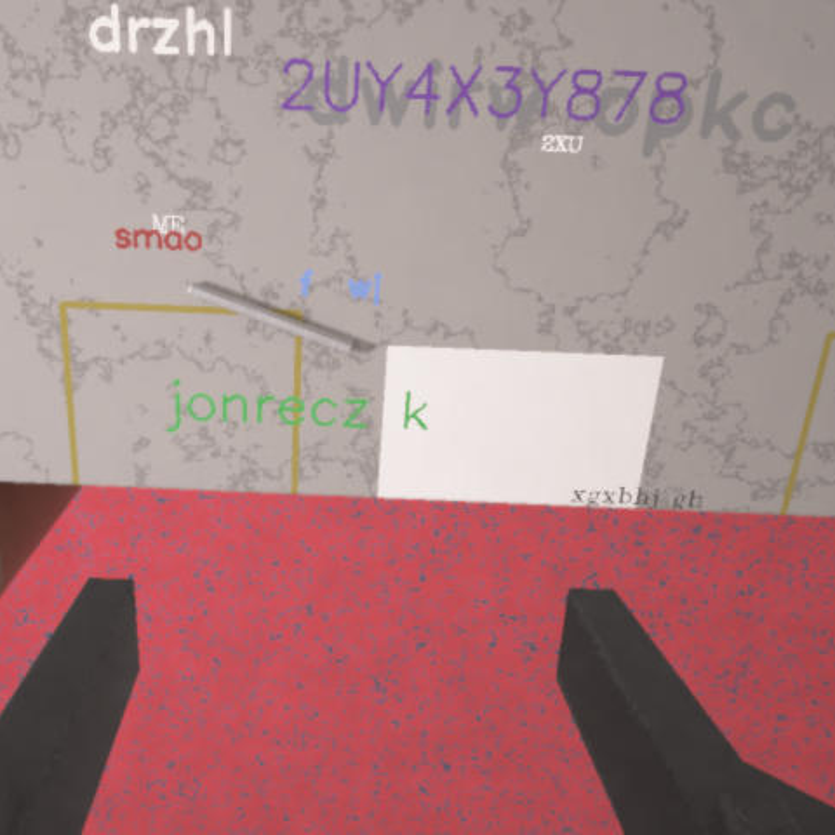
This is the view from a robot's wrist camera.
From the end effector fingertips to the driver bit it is 10.2 inches.
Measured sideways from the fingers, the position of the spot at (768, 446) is 8.7 inches to the right.
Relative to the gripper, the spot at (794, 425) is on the right.
